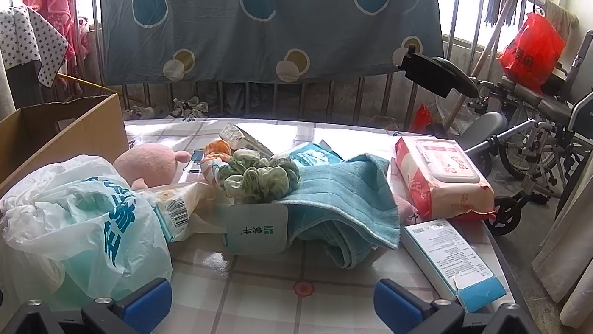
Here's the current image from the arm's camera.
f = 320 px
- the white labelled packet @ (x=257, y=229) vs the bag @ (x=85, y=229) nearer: bag
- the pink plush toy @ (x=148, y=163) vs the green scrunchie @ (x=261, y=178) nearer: green scrunchie
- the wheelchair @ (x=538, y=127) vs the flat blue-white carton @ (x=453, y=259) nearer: flat blue-white carton
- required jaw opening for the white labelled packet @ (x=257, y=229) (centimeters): 6
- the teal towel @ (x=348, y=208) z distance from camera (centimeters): 31
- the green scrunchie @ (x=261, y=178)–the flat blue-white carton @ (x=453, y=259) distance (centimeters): 24
